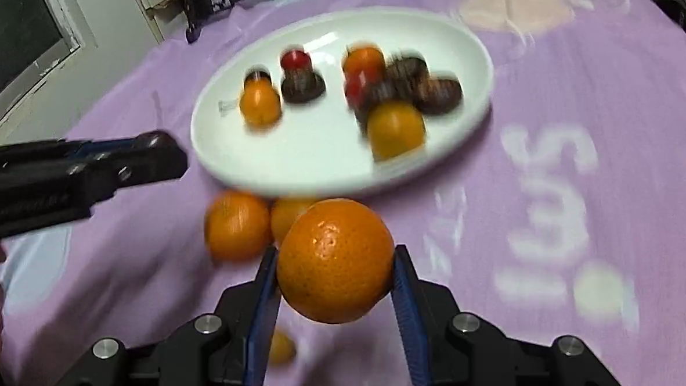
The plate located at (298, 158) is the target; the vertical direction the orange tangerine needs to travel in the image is up.
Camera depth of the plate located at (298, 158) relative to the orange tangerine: farther.
